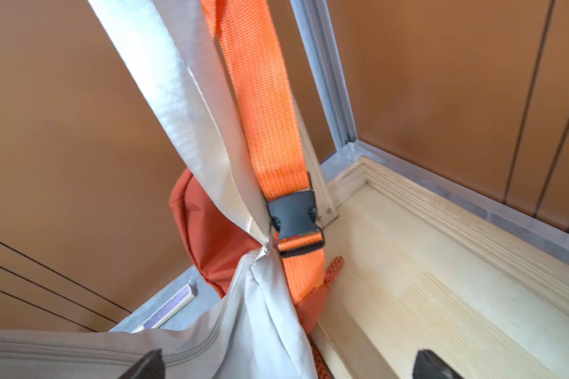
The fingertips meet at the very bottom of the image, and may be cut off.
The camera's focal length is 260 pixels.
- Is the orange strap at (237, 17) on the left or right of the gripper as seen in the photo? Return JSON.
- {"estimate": "left"}
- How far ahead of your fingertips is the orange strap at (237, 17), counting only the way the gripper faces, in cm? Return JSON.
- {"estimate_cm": 12.9}
